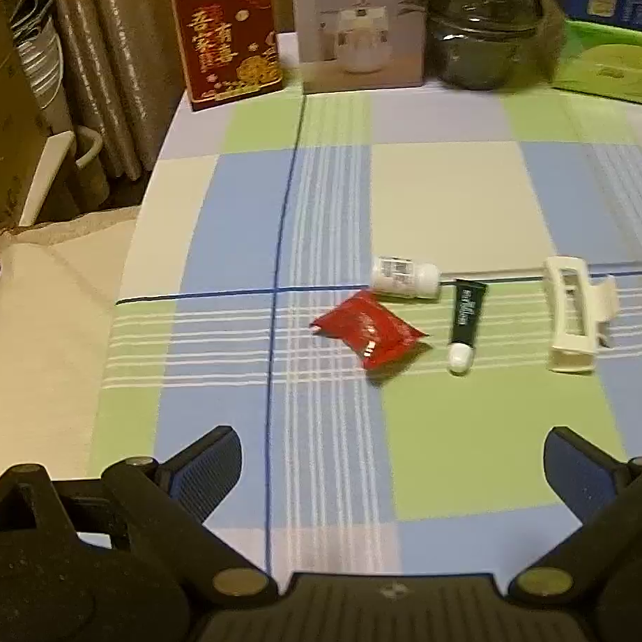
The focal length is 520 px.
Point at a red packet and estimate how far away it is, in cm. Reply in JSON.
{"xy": [371, 338], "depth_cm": 31.8}
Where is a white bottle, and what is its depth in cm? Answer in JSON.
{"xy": [406, 277], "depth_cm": 35.4}
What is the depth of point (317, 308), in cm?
36.2
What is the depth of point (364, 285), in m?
0.38
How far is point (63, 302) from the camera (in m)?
0.70
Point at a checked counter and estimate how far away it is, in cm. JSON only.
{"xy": [446, 192], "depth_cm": 43.7}
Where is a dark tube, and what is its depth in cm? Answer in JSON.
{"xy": [465, 324], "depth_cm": 34.4}
